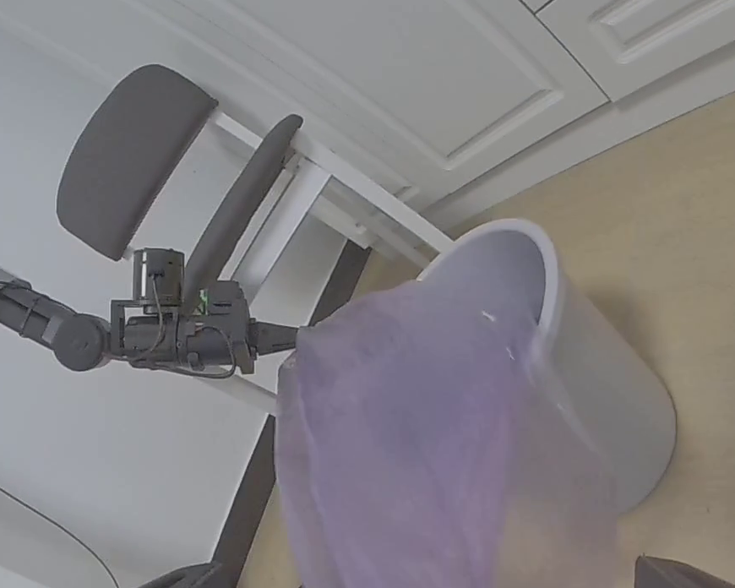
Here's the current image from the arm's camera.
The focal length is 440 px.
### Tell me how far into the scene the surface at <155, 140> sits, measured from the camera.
82.8 centimeters

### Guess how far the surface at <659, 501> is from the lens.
31.8 centimeters

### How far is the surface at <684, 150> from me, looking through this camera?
51.9 centimeters

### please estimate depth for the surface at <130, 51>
87.4 centimeters

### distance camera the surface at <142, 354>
45.5 centimeters

